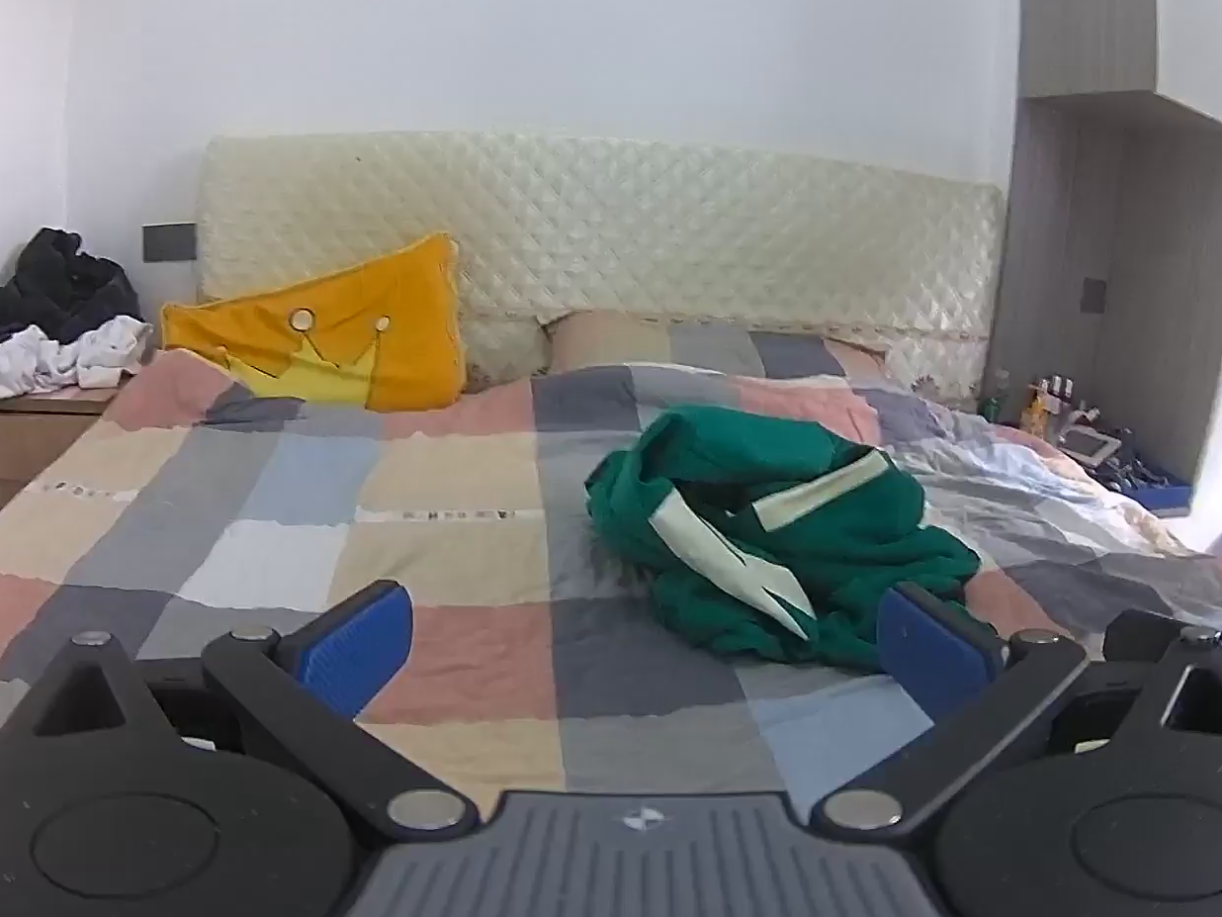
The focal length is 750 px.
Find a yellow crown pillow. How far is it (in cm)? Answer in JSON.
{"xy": [370, 333], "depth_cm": 133.1}
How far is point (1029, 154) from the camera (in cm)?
157.8
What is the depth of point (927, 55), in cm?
153.9
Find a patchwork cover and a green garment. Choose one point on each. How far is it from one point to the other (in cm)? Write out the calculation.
Patchwork cover: at (205, 507), depth ≈ 86.1 cm
Green garment: at (776, 530), depth ≈ 73.2 cm
Difference across the image ≈ 71.2 cm
Depth difference = 86.1 − 73.2 = 12.9 cm
Distance = √(difference across the image² + depth difference²) = √(71.2² + 12.9²) = 72.4 cm
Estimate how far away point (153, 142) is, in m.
1.40
